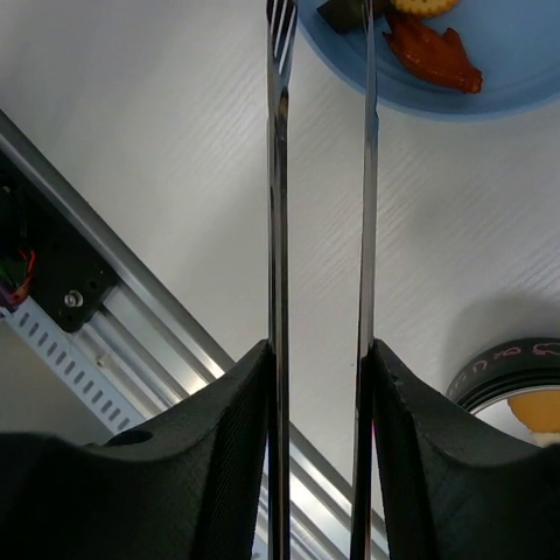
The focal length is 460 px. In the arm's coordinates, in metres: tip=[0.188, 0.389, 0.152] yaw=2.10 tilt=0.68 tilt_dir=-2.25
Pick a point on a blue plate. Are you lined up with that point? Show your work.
Blue plate: pixel (537, 49)
Where the gripper would land if lowered straight down: (385, 263)
Gap right in the picture ≈ 0.073 m
Gap up in the picture ≈ 0.115 m
Picture right, in the arm's axes = (cos(yaw), sin(yaw)) = (cos(2.10), sin(2.10)) = (-0.505, 0.863)
Picture up, in the arm's axes = (-sin(yaw), cos(yaw)) = (-0.863, -0.505)
Move = gap right * picture right + gap up * picture up = 0.073 * (-0.505, 0.863) + 0.115 * (-0.863, -0.505) = (-0.136, 0.005) m
Target = tip + move = (0.188, 0.389) + (-0.136, 0.005) = (0.052, 0.394) m
Distance to move = sqrt((-0.136)^2 + 0.005^2) = 0.136 m
Lined up (within 0.02 m)? 0.136 >= 0.02, so no
